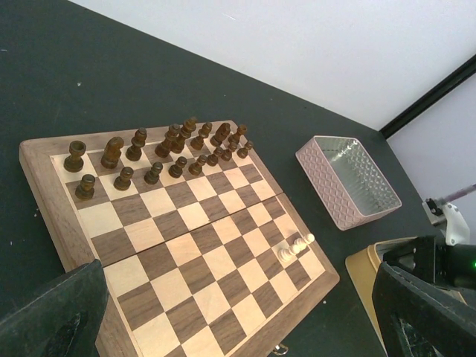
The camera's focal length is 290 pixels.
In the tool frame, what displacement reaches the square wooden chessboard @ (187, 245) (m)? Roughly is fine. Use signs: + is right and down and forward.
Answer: (-0.06, 0.12, 0.17)
